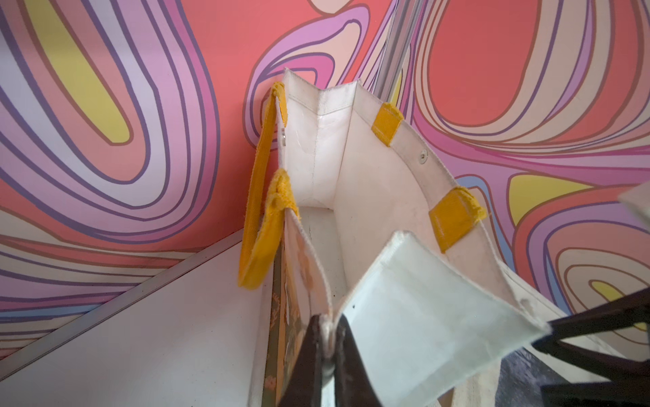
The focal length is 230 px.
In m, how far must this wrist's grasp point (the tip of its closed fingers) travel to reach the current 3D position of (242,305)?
0.263

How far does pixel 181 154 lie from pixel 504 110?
1.645ft

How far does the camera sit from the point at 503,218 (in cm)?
44.5

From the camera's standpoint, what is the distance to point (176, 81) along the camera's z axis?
244mm

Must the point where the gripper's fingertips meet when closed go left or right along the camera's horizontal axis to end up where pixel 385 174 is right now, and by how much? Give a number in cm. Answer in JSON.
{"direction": "right", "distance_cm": 6.9}

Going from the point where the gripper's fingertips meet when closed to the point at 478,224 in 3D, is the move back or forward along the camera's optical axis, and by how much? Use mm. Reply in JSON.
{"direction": "forward", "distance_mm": 64}

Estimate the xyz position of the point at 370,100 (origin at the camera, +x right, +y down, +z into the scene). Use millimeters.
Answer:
(54, -116, 283)

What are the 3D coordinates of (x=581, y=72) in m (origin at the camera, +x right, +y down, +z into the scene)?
(0.352, -0.164, 0.312)

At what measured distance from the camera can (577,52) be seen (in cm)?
30.9

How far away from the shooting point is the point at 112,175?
24.4cm

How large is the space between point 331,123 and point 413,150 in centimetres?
13.5

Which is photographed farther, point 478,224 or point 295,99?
point 295,99

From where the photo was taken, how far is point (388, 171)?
10.32 inches

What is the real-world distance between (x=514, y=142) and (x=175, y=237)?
566mm

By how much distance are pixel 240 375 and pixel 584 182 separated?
54.6 cm

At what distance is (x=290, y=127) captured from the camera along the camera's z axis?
31.7 cm

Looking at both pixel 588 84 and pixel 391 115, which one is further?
pixel 588 84

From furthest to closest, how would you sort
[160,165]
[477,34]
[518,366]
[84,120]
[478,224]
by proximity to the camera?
[477,34] > [518,366] > [160,165] > [84,120] > [478,224]

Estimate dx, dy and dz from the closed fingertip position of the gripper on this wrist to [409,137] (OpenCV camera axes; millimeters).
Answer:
(85, -111, 138)

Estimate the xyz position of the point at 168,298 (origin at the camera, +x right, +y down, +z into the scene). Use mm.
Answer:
(-214, 124, 307)

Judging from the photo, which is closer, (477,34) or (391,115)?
(391,115)

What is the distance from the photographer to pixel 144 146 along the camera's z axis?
0.826 feet

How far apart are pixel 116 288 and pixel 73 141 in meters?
0.192

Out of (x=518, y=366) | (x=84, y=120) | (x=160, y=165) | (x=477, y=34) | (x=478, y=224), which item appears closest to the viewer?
(x=478, y=224)

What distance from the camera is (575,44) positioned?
30.7 centimetres

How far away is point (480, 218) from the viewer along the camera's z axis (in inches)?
6.30

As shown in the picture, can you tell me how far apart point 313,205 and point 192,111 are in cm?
23.1
